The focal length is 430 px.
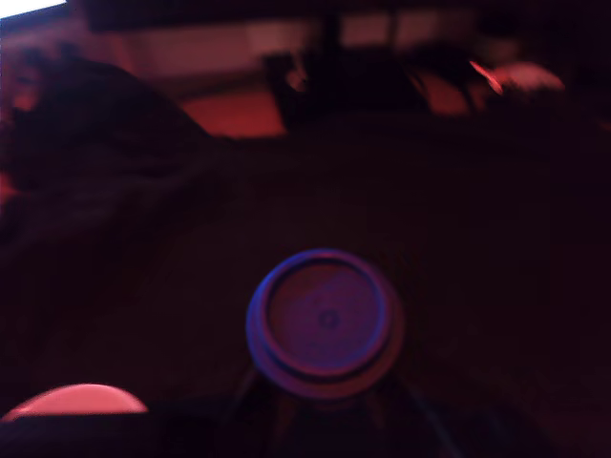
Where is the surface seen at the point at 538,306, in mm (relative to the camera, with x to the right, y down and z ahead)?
(179, 57, 336)

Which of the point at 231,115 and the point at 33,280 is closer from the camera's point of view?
the point at 33,280

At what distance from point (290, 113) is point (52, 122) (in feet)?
0.81

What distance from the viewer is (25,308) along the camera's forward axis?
0.997 ft

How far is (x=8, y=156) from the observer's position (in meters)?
0.43

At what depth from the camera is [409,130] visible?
1.507 feet

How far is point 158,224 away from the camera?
376 mm

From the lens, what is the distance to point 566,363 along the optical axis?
30.6 cm

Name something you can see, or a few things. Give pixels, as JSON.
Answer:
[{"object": "capsule", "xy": [326, 322]}]

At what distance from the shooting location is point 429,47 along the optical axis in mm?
623

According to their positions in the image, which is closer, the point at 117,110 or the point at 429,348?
the point at 429,348

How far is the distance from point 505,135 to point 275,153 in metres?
0.24

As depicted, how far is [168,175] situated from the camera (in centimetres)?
40.5

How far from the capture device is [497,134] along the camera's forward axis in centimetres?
45.3

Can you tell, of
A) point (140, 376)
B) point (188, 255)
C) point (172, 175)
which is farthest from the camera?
point (172, 175)

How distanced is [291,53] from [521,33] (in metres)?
0.31

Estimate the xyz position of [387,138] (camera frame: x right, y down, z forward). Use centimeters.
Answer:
(8.4, -10.0, 45.7)

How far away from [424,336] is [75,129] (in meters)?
0.37
